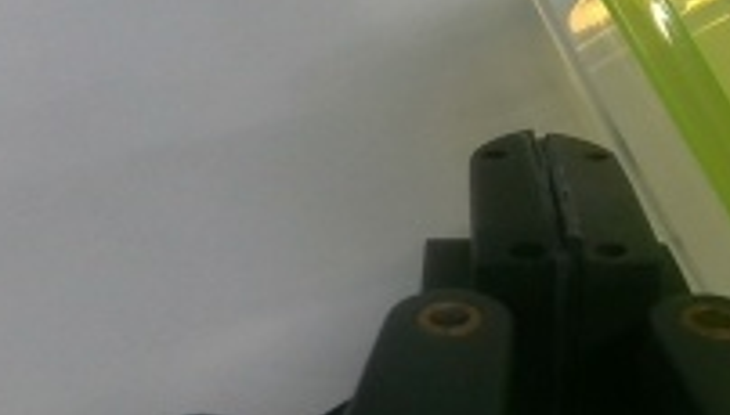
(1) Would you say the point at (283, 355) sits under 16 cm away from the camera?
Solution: Yes.
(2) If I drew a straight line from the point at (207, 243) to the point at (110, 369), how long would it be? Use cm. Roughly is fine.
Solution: Close to 2 cm.
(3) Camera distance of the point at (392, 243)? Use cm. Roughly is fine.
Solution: Maybe 12 cm.
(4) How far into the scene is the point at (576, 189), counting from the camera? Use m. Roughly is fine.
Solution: It's 0.10 m away.
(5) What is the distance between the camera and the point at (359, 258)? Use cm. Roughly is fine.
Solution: 12 cm, roughly.
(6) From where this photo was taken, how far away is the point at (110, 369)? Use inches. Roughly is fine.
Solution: Close to 5 in.
